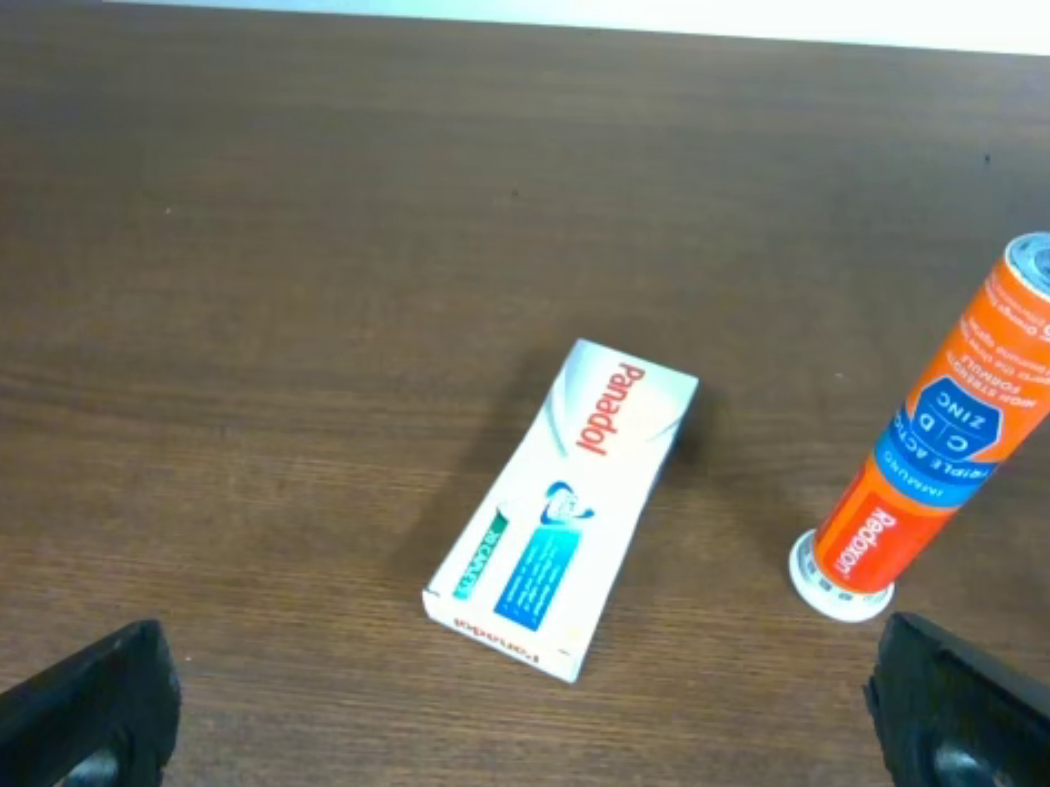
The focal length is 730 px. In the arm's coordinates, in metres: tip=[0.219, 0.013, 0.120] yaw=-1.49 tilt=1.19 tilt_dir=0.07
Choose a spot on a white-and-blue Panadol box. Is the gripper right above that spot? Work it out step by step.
White-and-blue Panadol box: at (517, 590)
Spot straight below the gripper: below the picture
Offset right in the picture ≈ 0.000 m
Offset up in the picture ≈ 0.063 m
Picture right, in the arm's axes = (cos(yaw), sin(yaw)) = (cos(-1.49), sin(-1.49)) = (0.081, -0.997)
Picture up, in the arm's axes = (-sin(yaw), cos(yaw)) = (0.997, 0.081)
Move = offset right × picture right + offset up × picture up = 0.000 × (0.081, -0.997) + 0.063 × (0.997, 0.081) = (0.063, 0.005) m
Goal = tip + move = (0.219, 0.013) + (0.063, 0.005) = (0.282, 0.018) m
Distance to move = √(0.063² + 0.005²) = 0.063 m
Lined up (within 0.02 m)? 0.063 ≥ 0.02, so no
